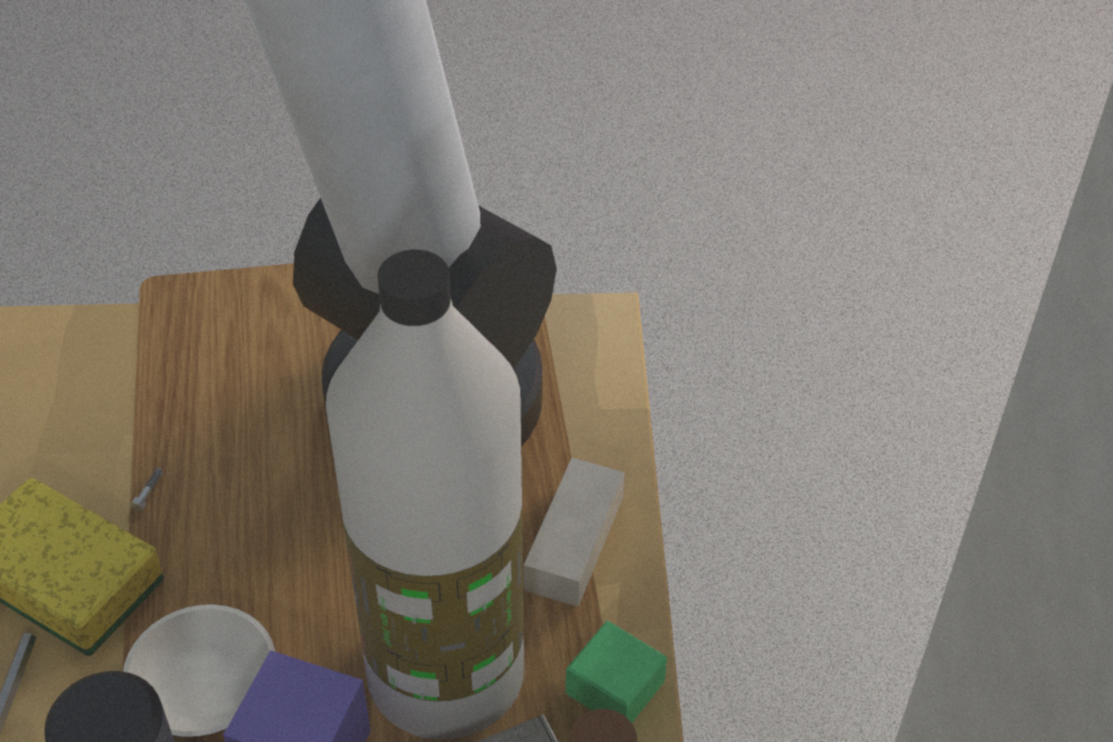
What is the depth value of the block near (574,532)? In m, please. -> 0.938m
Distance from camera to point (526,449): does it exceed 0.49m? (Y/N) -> Y
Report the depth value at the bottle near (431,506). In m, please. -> 0.721m
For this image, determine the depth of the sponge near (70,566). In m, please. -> 0.912m
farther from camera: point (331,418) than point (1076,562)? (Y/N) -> N
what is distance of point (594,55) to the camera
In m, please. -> 2.447m
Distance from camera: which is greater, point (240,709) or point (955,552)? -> point (955,552)
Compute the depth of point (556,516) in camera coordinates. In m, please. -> 0.945m
